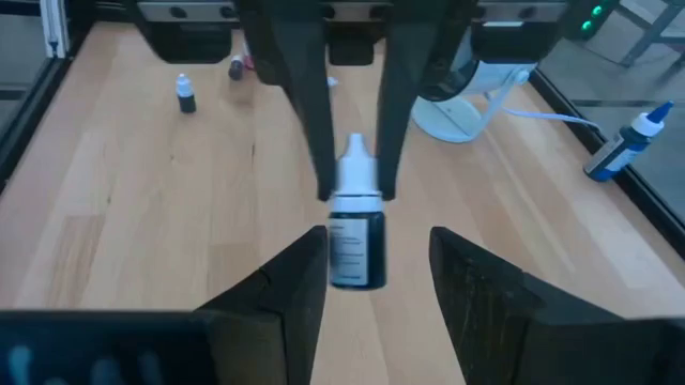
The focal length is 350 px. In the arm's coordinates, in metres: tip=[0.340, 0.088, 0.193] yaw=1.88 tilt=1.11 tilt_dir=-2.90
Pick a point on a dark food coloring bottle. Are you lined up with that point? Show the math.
Dark food coloring bottle: pixel (358, 218)
Where the gripper would land if lowered straight down: (373, 253)
Offset right in the picture ≈ -0.005 m
Offset up in the picture ≈ 0.009 m
Picture right, in the arm's axes = (cos(yaw), sin(yaw)) = (cos(1.88), sin(1.88)) = (-0.304, 0.953)
Picture up, in the arm's axes = (-sin(yaw), cos(yaw)) = (-0.953, -0.304)
Move = offset right × picture right + offset up × picture up = -0.005 × (-0.304, 0.953) + 0.009 × (-0.953, -0.304) = (-0.007, -0.008) m
Target = tip + move = (0.340, 0.088) + (-0.007, -0.008) = (0.333, 0.080) m
Distance to move = √((-0.007)² + (-0.008)²) = 0.011 m
Lined up (within 0.02 m)? 0.011 < 0.02, so yes
